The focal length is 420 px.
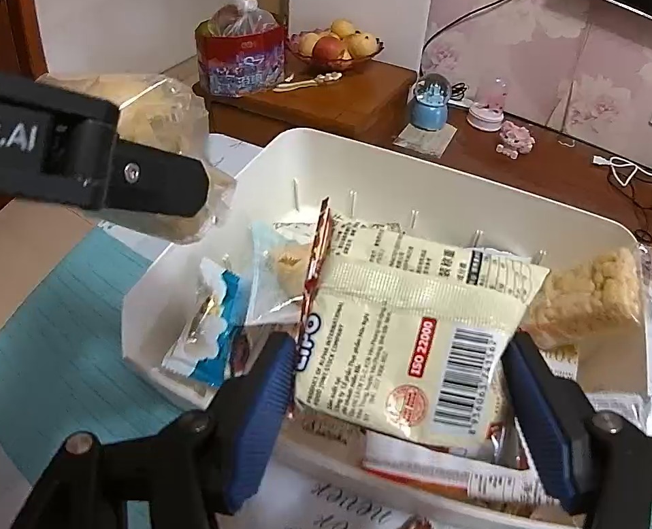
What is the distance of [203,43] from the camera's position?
2.921ft

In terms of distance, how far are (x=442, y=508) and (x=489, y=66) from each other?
4.087ft

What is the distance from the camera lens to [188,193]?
0.123m

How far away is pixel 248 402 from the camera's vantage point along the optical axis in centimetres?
9.2

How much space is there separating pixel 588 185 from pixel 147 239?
3.415 ft

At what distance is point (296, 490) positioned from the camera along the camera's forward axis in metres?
0.243

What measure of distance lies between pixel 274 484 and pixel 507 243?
271mm

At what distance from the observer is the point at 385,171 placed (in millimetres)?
350

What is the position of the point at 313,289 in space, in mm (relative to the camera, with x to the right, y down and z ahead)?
(-4, 8, 126)

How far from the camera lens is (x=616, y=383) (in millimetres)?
223

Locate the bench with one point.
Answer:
(37,347)

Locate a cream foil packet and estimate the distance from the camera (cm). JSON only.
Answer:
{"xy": [418, 340], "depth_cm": 11.2}

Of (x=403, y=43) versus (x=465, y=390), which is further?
(x=403, y=43)

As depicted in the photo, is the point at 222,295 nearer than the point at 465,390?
No

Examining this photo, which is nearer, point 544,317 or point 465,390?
point 465,390

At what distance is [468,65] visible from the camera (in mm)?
1122

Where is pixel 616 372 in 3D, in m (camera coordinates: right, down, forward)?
(0.194, 0.080, 0.228)

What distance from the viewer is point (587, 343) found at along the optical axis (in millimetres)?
253

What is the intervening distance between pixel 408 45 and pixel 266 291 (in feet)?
3.542
